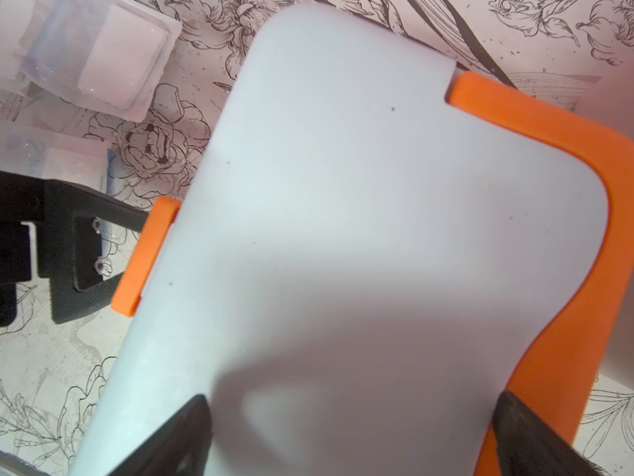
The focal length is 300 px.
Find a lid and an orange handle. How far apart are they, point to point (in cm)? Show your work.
Lid: pixel (370, 208), depth: about 10.1 cm
Orange handle: pixel (630, 196), depth: about 10.4 cm
Gap in the image plane: about 8.9 cm
Depth gap = 10.4 - 10.1 = 0.3 cm
Distance = sqrt(gap in the image plane^2 + depth gap^2) = sqrt(8.9^2 + 0.3^2) = 8.9 cm
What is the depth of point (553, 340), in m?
0.103
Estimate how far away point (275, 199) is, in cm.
10.2
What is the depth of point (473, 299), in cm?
10.2
